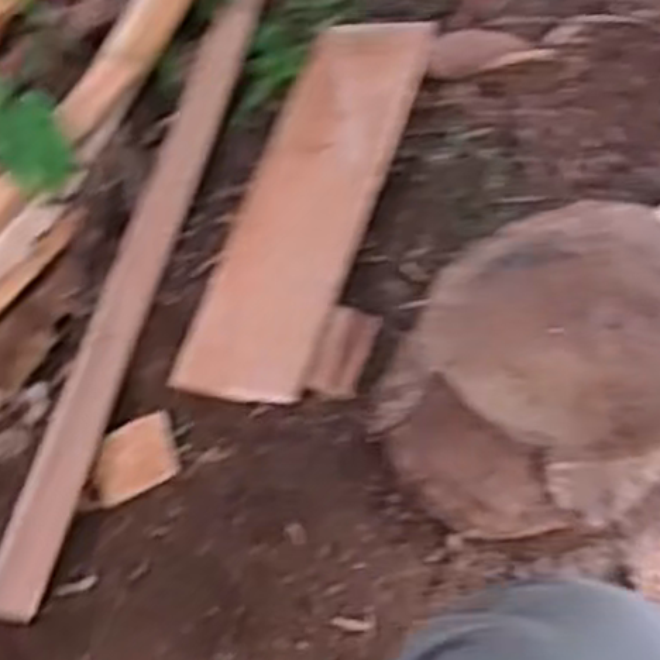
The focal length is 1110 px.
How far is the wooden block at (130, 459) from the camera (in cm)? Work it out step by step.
Opposite edges: (92, 480), (174, 438)
Physical span ≈ 7.0 cm
Apparent span = √((174 − 92)² + (480 − 438)²) = 92 px
Distance from the camera = focal length × physical span / apparent span = 1110 × 7.0 / 92 = 84.5 cm
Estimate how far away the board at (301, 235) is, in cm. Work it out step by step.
Opposite edges: (377, 24), (229, 400)
Physical span ≈ 34.0 cm
Apparent span = √((377 − 229)² + (400 − 24)²) = 404 px
Distance from the camera = focal length × physical span / apparent span = 1110 × 34.0 / 404 = 93.4 cm
